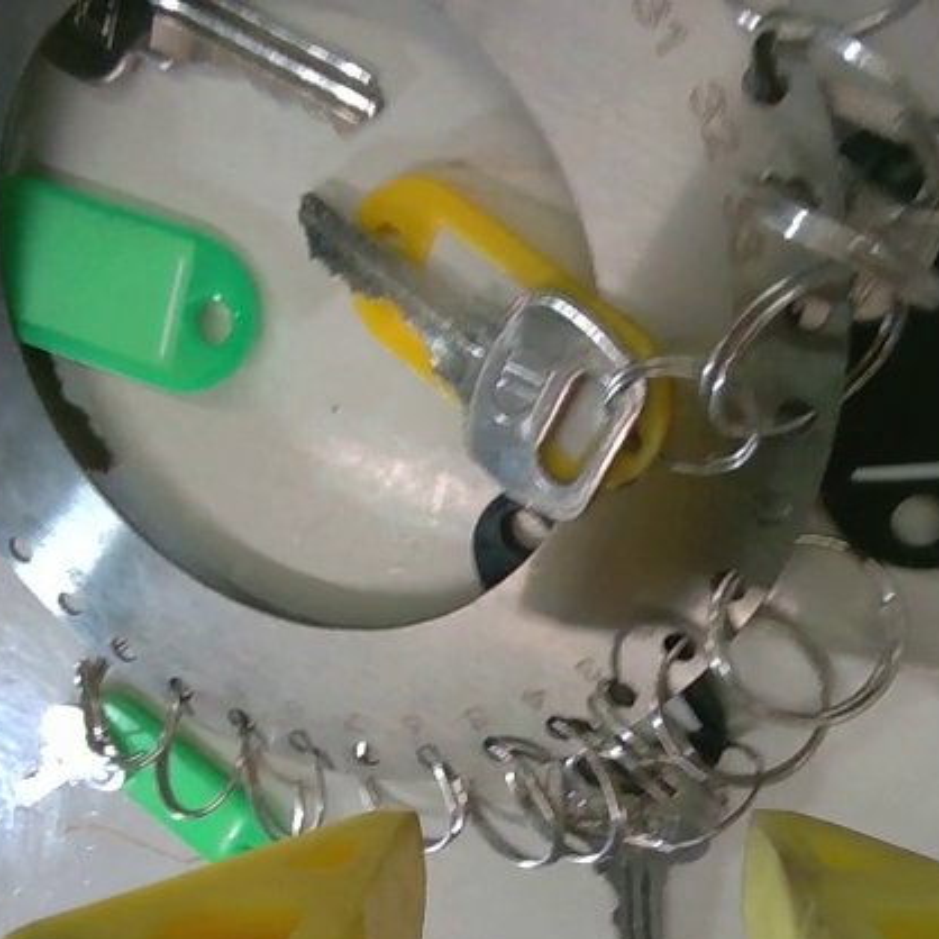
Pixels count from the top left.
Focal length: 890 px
To move the black tag seen at (937,380) off the picture by the shortest route, should it be slid left or right?
A) right B) left
Answer: A) right
In a mirror-image copy of this photo, is the green tag seen at (131,284) to the right or left of the yellow tag seen at (450,219)?
A) left B) right
Answer: B) right
A tight bounding box around the yellow tag seen at (450,219) must grow to also include the green tag seen at (131,284). Which side edge has to be pushed outward, the right or left one?
A) right B) left
Answer: B) left
If the silver key seen at (531,403) tows the black tag seen at (937,380) behind it, which way is the pair heading in the image, right or left?
A) right B) left
Answer: B) left
